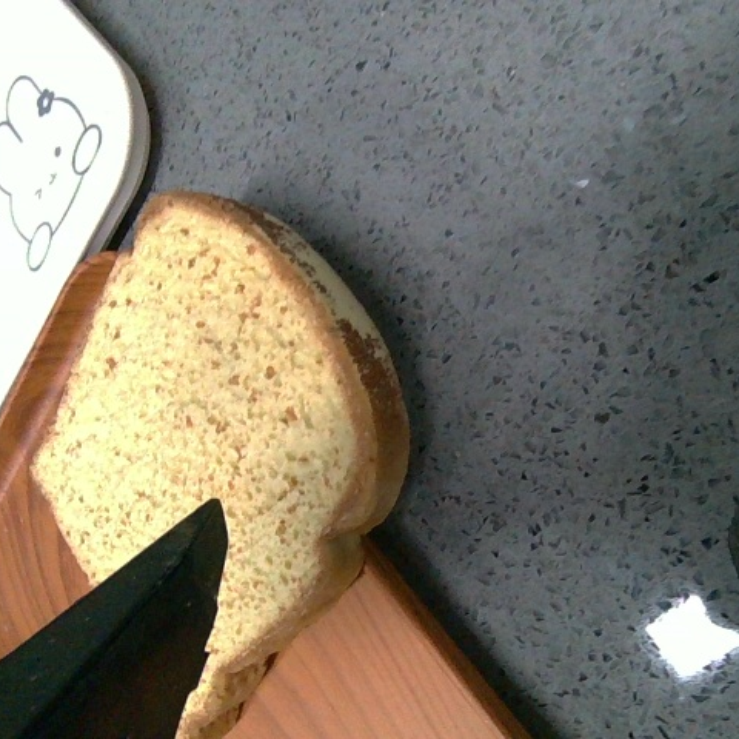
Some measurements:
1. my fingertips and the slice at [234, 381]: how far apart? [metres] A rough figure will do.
0.07
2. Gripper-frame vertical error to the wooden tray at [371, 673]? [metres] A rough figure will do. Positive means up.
-0.08
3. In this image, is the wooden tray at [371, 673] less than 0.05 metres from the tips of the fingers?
no
